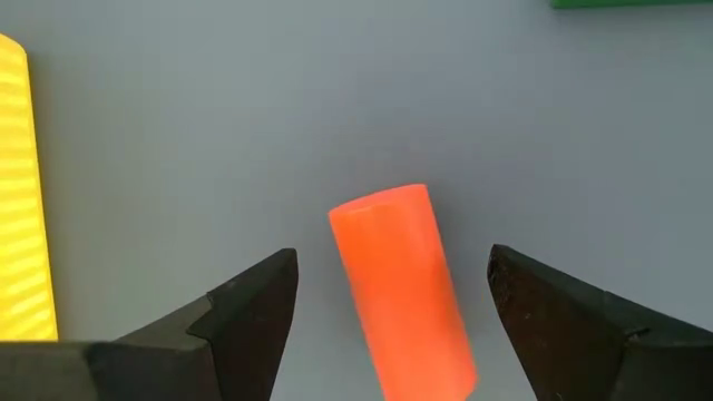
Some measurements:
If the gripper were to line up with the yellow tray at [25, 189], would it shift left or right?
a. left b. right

a.

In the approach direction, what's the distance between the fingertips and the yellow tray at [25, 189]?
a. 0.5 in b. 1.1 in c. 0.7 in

b.

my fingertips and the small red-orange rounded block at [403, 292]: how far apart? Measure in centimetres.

1.1 cm

